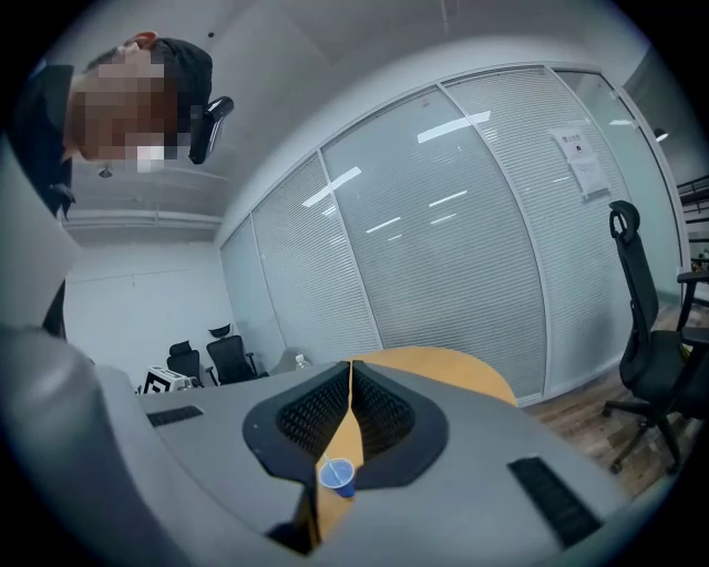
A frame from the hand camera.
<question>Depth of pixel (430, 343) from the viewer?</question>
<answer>Looks like 38.8 inches.</answer>
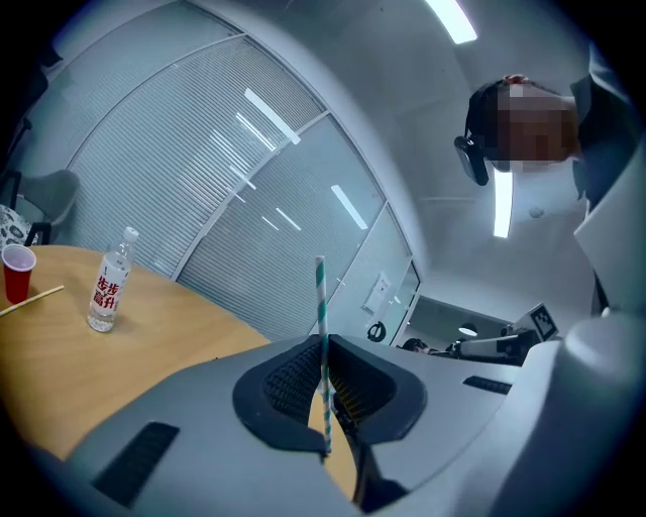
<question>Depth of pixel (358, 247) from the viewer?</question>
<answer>Looks like 57.0 inches.</answer>
